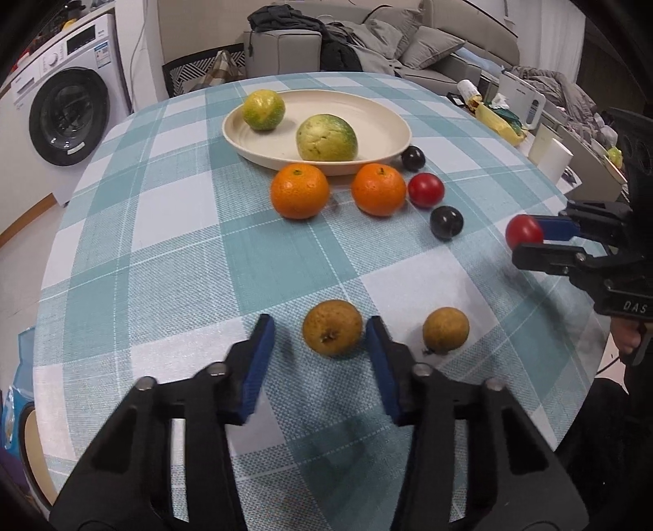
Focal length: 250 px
Q1. Let me know the depth of the pear at pixel [332, 333].
A1. ~106 millimeters

Q2. What's the distance to point [130, 378] from the camera position?
A2. ~102 millimeters

Q3. Which is further into the scene, point [346, 138] or point [271, 119]?
A3. Point [271, 119]

Q4. Now find how far the pear at pixel [332, 333] is from the plate at pixel [392, 119].
A4. ~261 millimeters

Q5. Which is more close to camera, point [486, 277] or the plate at pixel [392, 119]?
A5. Point [486, 277]

Q6. Estimate the camera's range to point [445, 63].
A6. ~1134 millimeters

Q7. Depth reading at point [332, 354]?
A7. ~110 millimeters

Q8. For this image, determine the depth of point [128, 356].
A8. ~109 millimeters

